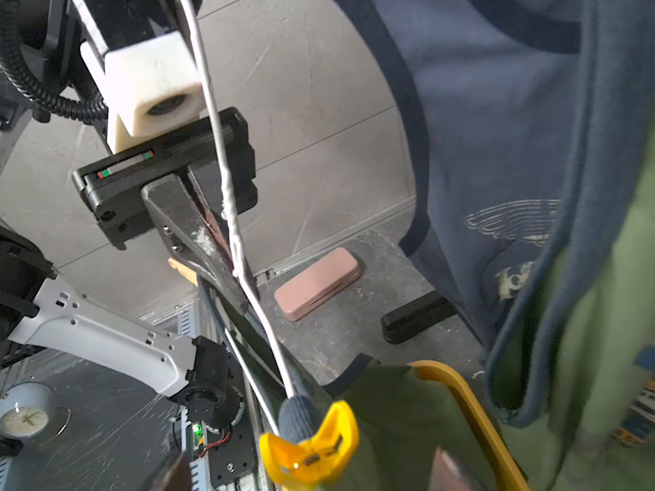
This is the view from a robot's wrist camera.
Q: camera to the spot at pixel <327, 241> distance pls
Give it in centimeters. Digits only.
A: 82.6
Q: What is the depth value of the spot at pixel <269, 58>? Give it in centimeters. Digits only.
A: 60.6
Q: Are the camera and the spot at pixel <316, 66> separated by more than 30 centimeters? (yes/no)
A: Yes.
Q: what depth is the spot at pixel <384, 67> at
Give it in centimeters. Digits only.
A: 24.9
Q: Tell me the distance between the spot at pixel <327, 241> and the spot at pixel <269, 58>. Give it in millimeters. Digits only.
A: 363
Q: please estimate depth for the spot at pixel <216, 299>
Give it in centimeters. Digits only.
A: 20.5
